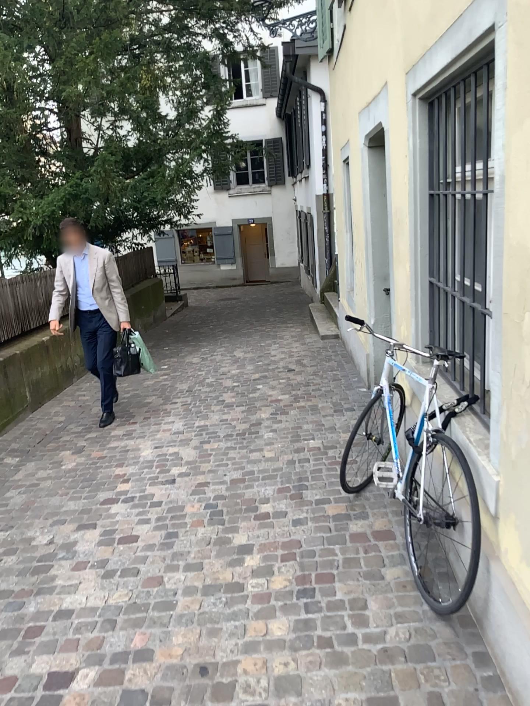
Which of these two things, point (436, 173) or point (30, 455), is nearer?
point (436, 173)

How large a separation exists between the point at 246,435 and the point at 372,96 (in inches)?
103

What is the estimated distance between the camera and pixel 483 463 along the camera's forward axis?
81.5 inches

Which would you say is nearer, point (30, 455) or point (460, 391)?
point (460, 391)

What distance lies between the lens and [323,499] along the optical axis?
10.8ft

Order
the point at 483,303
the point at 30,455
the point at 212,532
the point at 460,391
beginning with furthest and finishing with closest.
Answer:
the point at 30,455 > the point at 212,532 > the point at 460,391 > the point at 483,303

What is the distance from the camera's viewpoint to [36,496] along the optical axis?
3.84 m

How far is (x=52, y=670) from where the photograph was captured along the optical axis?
2195mm

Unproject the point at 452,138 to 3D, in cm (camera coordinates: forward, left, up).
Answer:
(243, -78, 86)

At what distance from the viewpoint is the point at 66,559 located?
3.01 meters

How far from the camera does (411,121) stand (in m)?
2.95

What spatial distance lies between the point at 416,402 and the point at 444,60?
179 cm

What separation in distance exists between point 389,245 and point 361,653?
2.38 m

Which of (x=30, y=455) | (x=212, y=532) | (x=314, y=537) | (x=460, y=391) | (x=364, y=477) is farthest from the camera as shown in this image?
(x=30, y=455)

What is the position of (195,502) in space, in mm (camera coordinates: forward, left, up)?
(3477, 403, -931)

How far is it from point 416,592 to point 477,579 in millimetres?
255

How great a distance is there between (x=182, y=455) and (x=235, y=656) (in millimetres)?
2232

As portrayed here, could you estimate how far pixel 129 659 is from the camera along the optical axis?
2209 mm

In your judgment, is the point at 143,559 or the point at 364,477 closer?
the point at 143,559

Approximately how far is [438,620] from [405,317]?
167 cm

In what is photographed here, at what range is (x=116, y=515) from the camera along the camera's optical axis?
3.43 metres

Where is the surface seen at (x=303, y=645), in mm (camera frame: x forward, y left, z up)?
(2162, -147, -1109)

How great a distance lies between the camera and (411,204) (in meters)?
3.12
